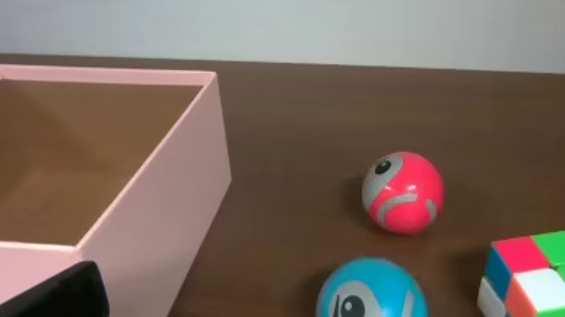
Side to side, the width of the red ball @ (403, 192) is about 0.057 metres.
The distance between the lens and the blue ball @ (370, 313) is 0.232 metres.
The blue ball @ (370, 313) and the coloured cube @ (539, 294) sit about 0.090 metres from each other.
